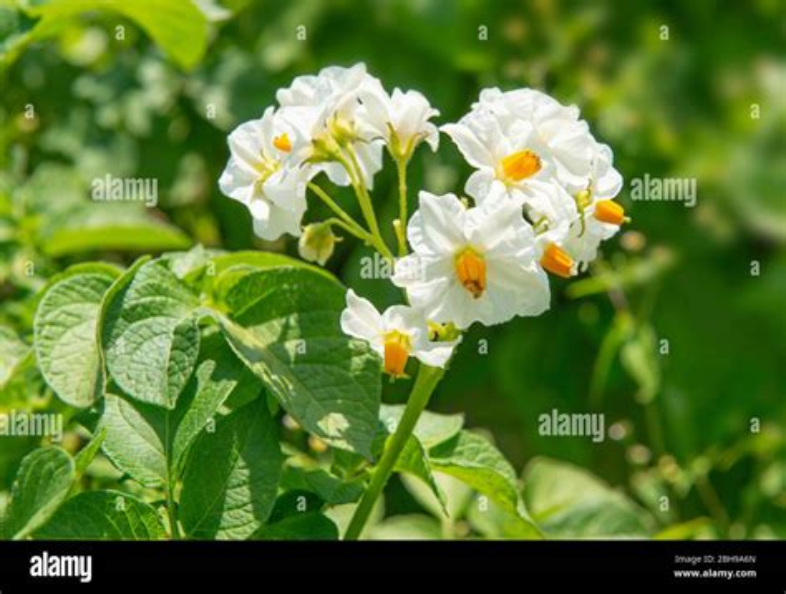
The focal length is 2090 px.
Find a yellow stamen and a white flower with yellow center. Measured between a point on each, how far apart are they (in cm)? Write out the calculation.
Yellow stamen: pixel (471, 272), depth ≈ 41.8 cm
White flower with yellow center: pixel (529, 145), depth ≈ 43.4 cm
Difference across the image ≈ 3.0 cm
Depth difference = 43.4 − 41.8 = 1.6 cm
Total distance = √(difference across the image² + depth difference²) = √(3.0² + 1.6²) = 3.4 cm
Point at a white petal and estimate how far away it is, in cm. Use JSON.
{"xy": [436, 224], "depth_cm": 42.3}
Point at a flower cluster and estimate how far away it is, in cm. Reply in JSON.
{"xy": [448, 231], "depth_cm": 42.3}
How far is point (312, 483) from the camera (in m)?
0.447
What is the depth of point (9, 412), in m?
0.508
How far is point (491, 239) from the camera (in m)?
0.419
